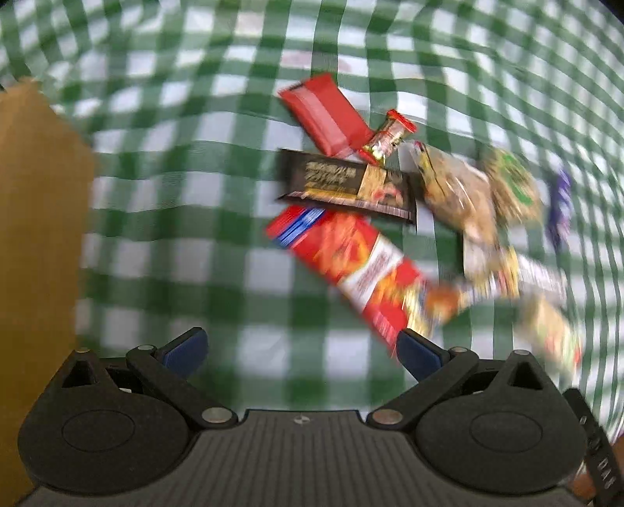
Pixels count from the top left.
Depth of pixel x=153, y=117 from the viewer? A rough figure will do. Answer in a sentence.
It's 21cm away.
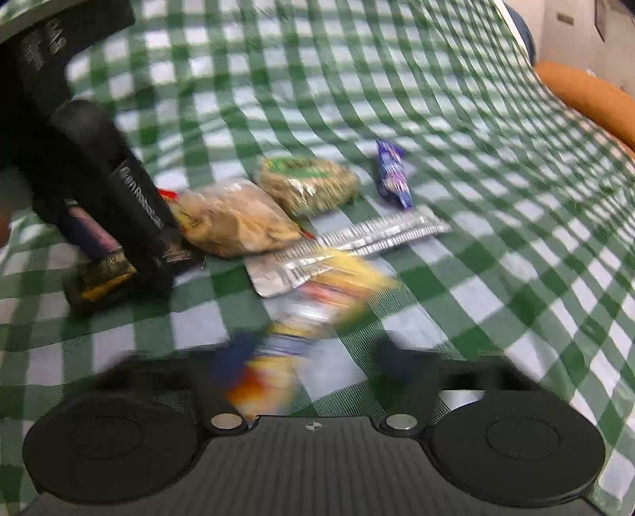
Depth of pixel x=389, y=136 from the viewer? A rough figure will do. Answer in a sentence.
It's 38cm away.
